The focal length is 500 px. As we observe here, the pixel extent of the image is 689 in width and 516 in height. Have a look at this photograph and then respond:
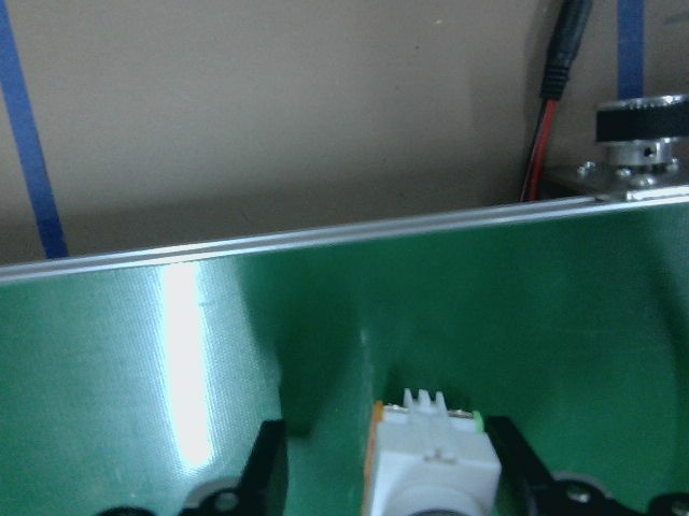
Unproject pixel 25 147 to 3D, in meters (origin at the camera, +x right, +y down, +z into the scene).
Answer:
(-0.122, -0.041, 0.187)

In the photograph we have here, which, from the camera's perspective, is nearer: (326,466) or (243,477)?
(243,477)

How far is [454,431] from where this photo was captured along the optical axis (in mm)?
132

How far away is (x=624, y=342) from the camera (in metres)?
0.147

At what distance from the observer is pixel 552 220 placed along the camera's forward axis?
137 mm

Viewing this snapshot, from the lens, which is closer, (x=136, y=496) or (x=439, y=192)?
(x=136, y=496)

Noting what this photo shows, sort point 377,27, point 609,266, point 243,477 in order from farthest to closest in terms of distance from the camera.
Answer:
point 377,27 > point 609,266 > point 243,477

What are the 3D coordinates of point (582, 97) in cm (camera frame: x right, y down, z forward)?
(8.8, -6.0, 18.7)

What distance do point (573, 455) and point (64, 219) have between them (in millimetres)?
202

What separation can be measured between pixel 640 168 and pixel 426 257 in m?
0.071

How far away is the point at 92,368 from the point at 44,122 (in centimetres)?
10.0

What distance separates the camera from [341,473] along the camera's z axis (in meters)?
0.157

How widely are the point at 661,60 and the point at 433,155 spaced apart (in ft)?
0.302

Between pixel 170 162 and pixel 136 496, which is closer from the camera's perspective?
pixel 136 496

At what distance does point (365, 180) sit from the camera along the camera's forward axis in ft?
0.640

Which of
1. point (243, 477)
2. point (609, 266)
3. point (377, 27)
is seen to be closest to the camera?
point (243, 477)

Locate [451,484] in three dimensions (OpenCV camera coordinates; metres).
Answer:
(0.024, 0.054, 0.118)

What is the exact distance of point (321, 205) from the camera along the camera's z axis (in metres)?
0.197

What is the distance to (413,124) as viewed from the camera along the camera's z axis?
190 mm

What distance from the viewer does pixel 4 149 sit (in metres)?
0.187

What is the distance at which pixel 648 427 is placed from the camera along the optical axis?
0.509ft

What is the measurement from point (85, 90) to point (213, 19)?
0.178ft

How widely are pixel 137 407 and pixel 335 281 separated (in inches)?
2.83
